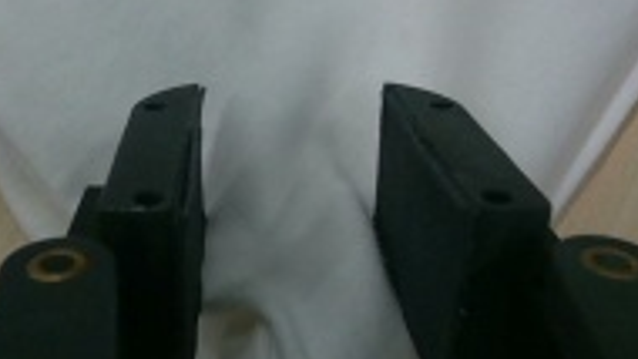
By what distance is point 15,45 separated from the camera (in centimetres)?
11.8

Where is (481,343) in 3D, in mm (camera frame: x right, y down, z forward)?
(16, 17, 80)

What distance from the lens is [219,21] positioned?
127 millimetres

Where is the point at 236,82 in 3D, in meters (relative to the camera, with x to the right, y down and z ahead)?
(-0.014, -0.017, 0.123)

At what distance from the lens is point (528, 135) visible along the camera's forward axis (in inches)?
4.62

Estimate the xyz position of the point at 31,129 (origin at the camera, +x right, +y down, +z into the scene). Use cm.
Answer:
(-4.6, -0.8, 11.3)

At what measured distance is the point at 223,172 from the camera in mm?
114

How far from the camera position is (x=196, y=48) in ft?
0.409

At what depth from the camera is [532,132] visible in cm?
11.8

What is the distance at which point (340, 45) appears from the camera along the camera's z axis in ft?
0.419

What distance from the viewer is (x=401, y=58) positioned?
0.127m

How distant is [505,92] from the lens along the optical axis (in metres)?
0.121

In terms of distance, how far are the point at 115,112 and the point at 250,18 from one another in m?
0.029
